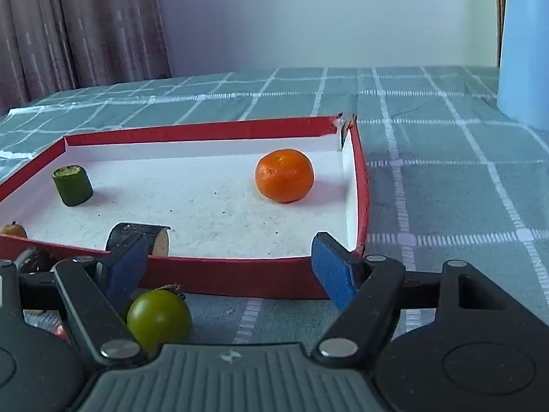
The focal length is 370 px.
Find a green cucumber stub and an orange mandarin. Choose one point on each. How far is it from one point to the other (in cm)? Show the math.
Green cucumber stub: pixel (73, 185), depth: about 31.9 cm
Orange mandarin: pixel (284, 175), depth: about 27.1 cm
Gap in the image plane: about 18.4 cm
Depth gap = 31.9 - 27.1 = 4.8 cm
Total distance = sqrt(gap in the image plane^2 + depth gap^2) = sqrt(18.4^2 + 4.8^2) = 19.0 cm
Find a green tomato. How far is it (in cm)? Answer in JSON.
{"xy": [158, 319], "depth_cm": 16.2}
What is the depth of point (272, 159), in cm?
28.3
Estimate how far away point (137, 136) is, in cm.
39.4
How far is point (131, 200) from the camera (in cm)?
32.2
